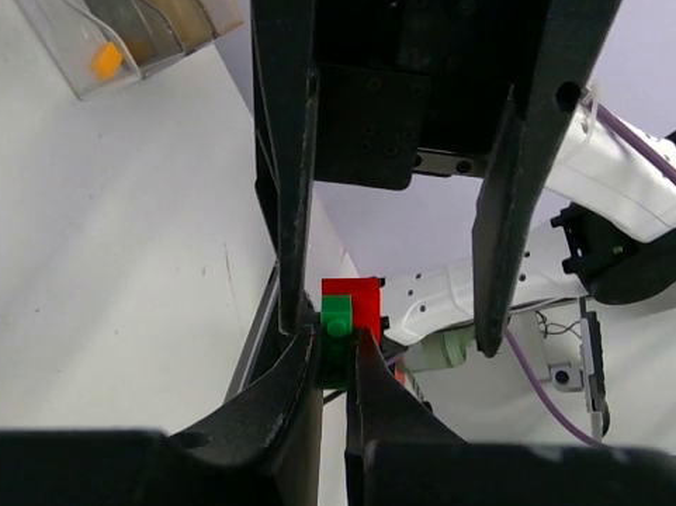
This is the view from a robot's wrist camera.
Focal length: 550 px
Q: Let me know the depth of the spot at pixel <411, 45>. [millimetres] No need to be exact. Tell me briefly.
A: The camera is 172 mm from the spot at pixel <411, 45>.
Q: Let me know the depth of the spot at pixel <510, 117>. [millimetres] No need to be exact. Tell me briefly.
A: The camera is 166 mm from the spot at pixel <510, 117>.
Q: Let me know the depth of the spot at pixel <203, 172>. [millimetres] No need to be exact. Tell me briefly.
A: The camera is 589 mm from the spot at pixel <203, 172>.
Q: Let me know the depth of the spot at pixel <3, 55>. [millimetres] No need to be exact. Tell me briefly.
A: The camera is 388 mm from the spot at pixel <3, 55>.
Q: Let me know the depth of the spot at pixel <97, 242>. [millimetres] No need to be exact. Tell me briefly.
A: The camera is 424 mm from the spot at pixel <97, 242>.
